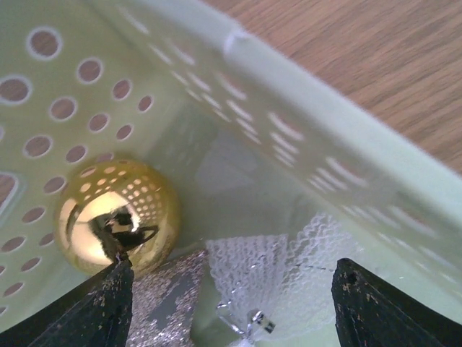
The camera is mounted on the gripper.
Distance to the camera of the gold ball at (115, 220), compared with the basket at (303, 137): farther.
The sideways direction that takes the gripper toward the basket at (303, 137) is right.
toward the silver glitter ornament at (162, 296), the camera-relative depth direction for the basket at (303, 137): farther
Increasing the gripper's distance from the silver glitter ornament at (162, 296) requires a lateral move to the right.
Moving the basket at (303, 137) over to the gold ball at (115, 220) requires a horizontal shift in the frame to the left.
the on-screen vertical direction for getting the gold ball at (115, 220) to the basket at (303, 137) is up
Sliding the basket at (303, 137) over to the silver glitter ornament at (162, 296) would move it in the image in this vertical direction: down.
